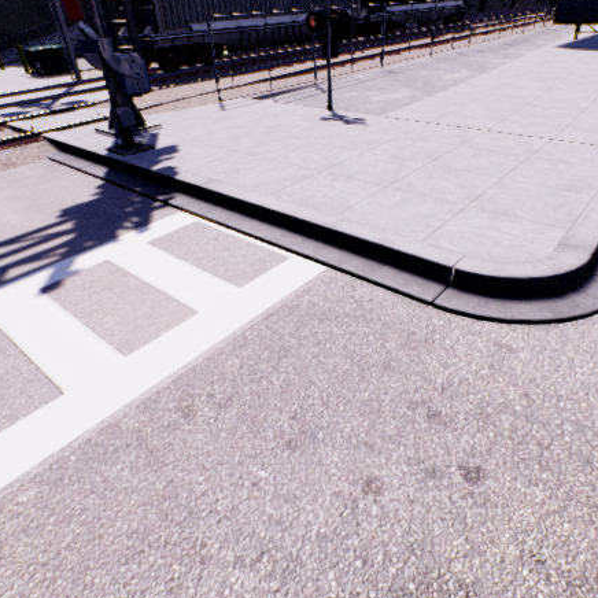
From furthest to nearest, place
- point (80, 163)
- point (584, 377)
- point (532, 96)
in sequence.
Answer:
1. point (532, 96)
2. point (80, 163)
3. point (584, 377)

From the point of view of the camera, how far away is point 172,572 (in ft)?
8.38

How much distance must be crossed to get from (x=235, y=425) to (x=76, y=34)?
3108cm

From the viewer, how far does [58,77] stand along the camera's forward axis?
18.5 m

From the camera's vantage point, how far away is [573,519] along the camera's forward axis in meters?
2.62

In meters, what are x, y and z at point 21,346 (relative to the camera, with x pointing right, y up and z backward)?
(-2.65, -0.45, -4.31)

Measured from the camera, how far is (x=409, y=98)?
13.4m

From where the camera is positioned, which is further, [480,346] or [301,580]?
[480,346]

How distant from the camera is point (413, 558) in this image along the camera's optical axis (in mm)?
2513

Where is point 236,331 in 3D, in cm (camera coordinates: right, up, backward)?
(-60, -31, -430)

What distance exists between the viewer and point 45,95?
1486 centimetres

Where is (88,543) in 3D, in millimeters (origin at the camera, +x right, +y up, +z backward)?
(-1259, -1464, -2723)

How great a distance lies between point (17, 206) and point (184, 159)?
9.28 feet

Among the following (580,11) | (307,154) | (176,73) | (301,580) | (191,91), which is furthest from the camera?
(580,11)

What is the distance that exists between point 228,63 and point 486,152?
47.7ft

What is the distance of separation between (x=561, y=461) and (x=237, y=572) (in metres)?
2.20

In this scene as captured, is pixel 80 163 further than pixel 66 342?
Yes

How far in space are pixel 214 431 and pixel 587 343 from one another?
330 centimetres

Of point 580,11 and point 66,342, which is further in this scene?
point 580,11

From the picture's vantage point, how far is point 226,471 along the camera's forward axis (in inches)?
120

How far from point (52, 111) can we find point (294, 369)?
12.0 meters

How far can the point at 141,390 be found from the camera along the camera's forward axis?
374 cm

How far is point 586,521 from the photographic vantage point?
2602 millimetres
